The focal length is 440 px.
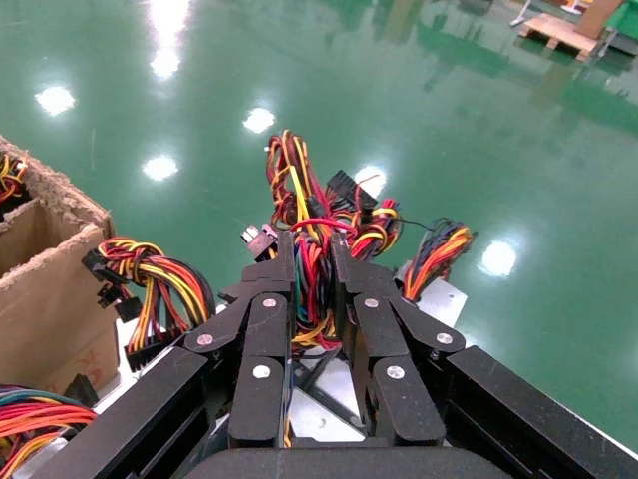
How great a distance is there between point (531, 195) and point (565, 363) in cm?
132.4

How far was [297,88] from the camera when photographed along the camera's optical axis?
10.029ft

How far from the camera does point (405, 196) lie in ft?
8.299

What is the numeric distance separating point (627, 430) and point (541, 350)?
40.8 centimetres

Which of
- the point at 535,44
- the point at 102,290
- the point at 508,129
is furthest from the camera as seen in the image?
the point at 535,44

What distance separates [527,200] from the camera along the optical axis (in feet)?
9.554

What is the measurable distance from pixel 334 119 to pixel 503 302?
154.8cm

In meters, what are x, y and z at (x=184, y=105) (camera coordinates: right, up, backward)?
(-0.791, 0.788, -2.504)

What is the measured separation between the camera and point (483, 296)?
84.13 inches

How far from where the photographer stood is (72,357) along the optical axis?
42.4cm

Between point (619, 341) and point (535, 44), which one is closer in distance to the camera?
point (619, 341)

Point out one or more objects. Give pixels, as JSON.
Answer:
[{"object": "wires", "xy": [312, 268]}, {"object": "silver case", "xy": [312, 418]}]

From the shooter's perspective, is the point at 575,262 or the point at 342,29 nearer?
the point at 575,262

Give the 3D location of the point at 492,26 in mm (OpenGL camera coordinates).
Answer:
(2174, 2681, -5666)

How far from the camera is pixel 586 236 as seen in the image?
280.8 centimetres

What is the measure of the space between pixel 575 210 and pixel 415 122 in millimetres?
1210

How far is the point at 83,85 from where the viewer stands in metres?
2.349

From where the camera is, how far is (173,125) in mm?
2341
